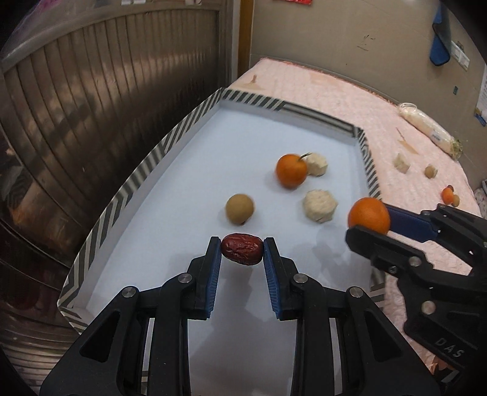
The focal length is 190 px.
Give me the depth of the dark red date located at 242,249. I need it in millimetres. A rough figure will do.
113 mm
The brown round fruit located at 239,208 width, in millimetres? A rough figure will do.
26 mm
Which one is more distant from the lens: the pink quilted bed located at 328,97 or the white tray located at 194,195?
the pink quilted bed
